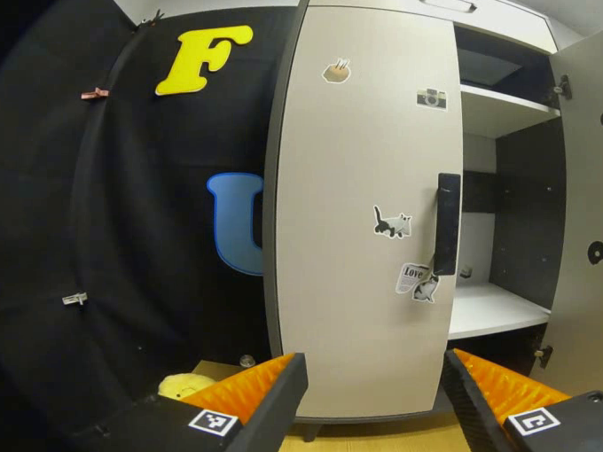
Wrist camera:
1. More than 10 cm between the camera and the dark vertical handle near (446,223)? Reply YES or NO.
YES
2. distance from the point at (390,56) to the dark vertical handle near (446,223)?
about 29.5 cm
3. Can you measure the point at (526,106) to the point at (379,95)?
about 28.9 cm
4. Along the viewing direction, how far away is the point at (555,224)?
about 37.3 cm
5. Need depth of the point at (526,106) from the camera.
about 34.5 cm
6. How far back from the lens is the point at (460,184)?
about 30.8 cm
